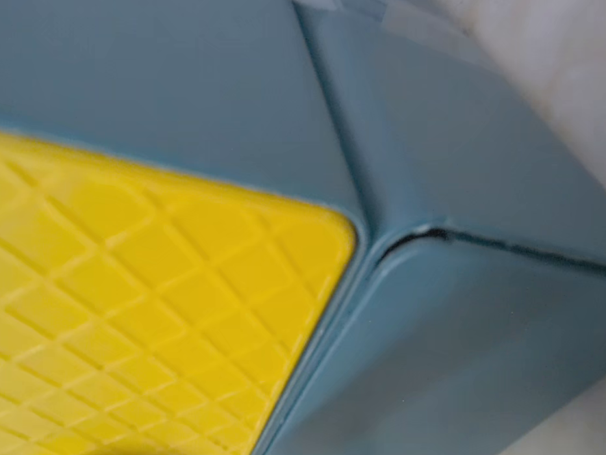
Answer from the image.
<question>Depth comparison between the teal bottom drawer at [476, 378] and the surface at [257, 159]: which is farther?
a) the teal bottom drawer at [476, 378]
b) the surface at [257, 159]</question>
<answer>a)</answer>
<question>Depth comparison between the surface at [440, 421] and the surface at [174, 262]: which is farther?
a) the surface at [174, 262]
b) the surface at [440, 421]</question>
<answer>b)</answer>
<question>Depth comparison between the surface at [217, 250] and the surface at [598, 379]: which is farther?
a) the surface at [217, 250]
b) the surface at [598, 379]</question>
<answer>b)</answer>
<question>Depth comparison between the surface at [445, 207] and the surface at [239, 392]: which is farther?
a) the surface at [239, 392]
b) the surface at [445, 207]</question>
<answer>a)</answer>
